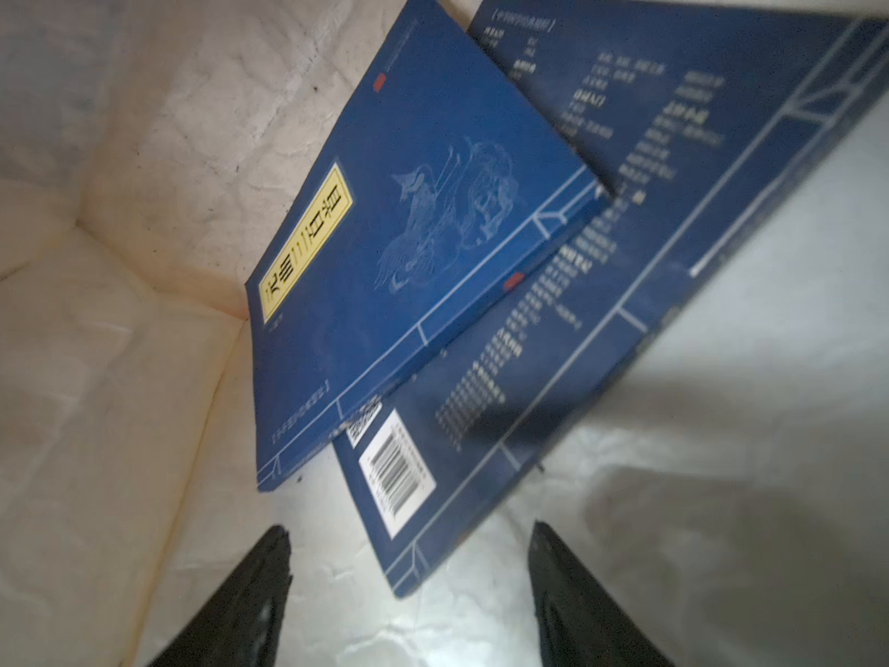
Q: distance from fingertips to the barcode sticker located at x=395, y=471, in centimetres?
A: approx. 5.4 cm
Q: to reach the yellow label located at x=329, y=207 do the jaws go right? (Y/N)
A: N
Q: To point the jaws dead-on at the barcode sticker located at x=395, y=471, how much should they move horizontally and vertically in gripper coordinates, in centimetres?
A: left: 0.6 cm, down: 2.5 cm
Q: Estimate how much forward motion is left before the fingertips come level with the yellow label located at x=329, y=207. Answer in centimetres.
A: approx. 14.6 cm
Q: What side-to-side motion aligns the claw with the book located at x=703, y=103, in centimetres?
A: right: 7.5 cm
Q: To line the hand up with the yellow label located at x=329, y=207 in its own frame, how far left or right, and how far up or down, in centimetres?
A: left: 4.5 cm, up: 5.4 cm
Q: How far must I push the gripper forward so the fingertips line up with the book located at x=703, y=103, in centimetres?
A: approx. 4.9 cm
